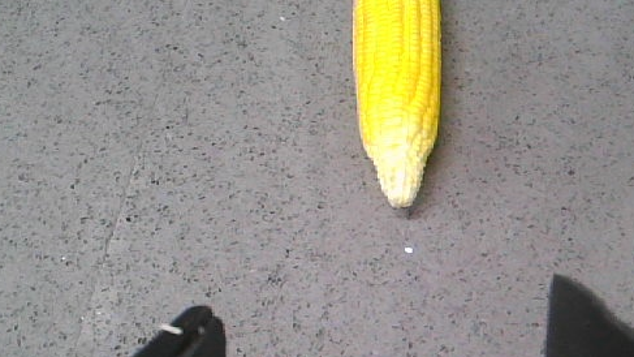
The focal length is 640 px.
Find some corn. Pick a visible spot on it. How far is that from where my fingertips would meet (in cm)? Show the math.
Where the fingertips would meet: at (393, 348), depth ≈ 11.7 cm
Corn: at (397, 57), depth ≈ 33.7 cm
Ahead = object depth − fingertip depth = 33.7 − 11.7 = 22.0 cm
Right of the fingertips ≈ 0.8 cm
Down from the fingertips ≈ -9.2 cm
Straight-line distance = √(ahead² + right² + down²) = √(22.0² + 0.8² + (-9.2)²) = 23.9 cm
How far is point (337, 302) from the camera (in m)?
0.304
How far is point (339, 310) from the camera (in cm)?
30.2
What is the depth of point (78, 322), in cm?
29.5
